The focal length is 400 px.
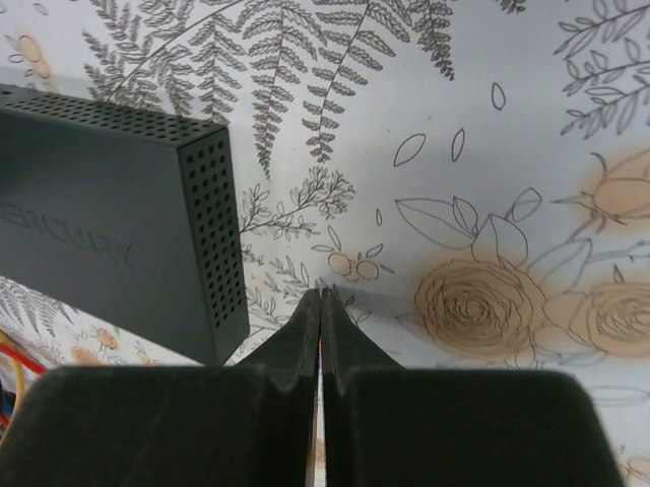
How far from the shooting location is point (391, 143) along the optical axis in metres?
0.113

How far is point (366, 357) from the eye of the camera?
8.4 cm

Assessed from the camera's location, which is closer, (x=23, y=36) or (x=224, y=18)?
(x=224, y=18)

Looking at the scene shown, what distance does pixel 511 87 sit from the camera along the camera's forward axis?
9.4cm

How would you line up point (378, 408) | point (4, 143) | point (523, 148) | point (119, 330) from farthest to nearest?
1. point (119, 330)
2. point (4, 143)
3. point (523, 148)
4. point (378, 408)

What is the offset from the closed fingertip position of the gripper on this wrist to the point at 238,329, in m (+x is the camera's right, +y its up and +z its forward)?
(-0.037, -0.017, 0.027)

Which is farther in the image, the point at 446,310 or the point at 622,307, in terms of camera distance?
the point at 446,310

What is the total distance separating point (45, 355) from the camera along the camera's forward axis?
33.0cm

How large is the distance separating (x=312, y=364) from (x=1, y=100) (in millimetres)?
160

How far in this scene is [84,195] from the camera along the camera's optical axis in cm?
14.5

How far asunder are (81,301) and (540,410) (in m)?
0.210

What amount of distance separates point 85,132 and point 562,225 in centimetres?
14.6

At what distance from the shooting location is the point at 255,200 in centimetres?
14.6

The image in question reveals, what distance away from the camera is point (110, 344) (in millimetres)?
262

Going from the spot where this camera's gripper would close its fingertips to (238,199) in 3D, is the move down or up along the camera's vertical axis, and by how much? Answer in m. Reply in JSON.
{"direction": "up", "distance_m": 0.037}

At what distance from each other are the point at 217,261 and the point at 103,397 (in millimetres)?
118

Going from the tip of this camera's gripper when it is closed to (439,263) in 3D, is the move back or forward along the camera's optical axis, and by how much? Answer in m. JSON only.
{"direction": "back", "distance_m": 0.023}

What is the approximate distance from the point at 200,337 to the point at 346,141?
9.8 centimetres

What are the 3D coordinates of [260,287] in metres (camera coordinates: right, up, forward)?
(-0.027, -0.017, 0.169)

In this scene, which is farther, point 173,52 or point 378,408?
point 173,52

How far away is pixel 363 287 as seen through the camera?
14.5 cm

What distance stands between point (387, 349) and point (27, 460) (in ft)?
0.446

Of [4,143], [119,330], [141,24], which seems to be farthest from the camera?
[119,330]

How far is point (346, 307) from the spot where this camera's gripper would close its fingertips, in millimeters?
11

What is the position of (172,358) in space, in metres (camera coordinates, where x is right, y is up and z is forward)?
(-0.091, -0.066, 0.235)

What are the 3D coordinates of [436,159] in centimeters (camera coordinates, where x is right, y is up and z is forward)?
(3.1, 2.4, 11.0)

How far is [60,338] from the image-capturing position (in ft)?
0.971
